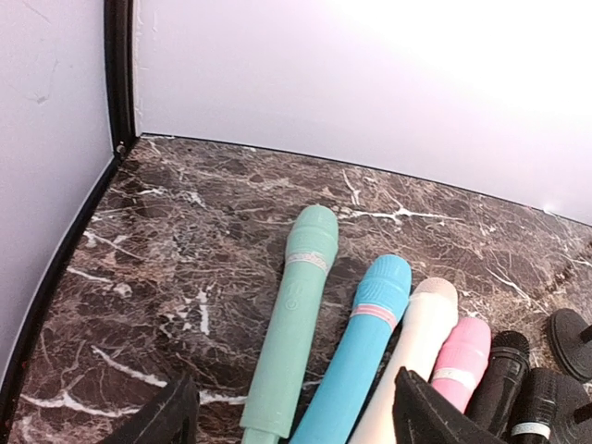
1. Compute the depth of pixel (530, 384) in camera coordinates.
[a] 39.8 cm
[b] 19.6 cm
b
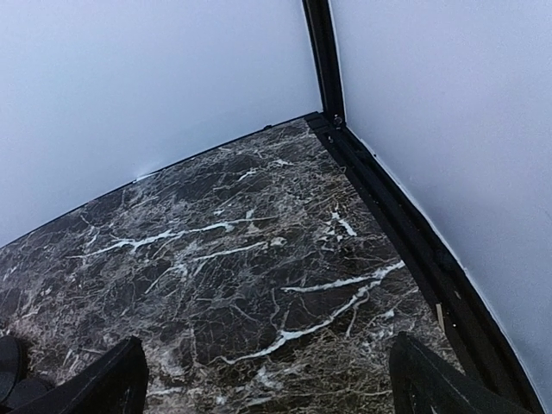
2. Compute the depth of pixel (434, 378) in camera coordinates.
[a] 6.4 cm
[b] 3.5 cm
a
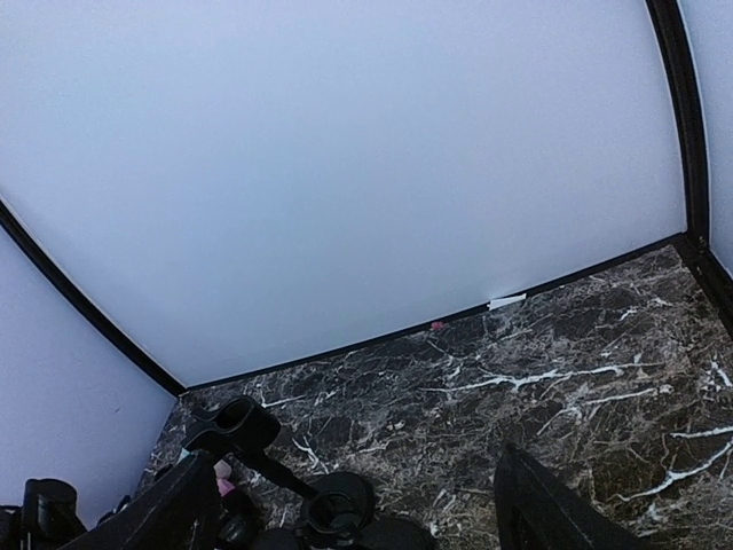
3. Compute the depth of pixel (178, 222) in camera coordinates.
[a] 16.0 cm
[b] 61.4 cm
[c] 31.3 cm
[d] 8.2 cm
b
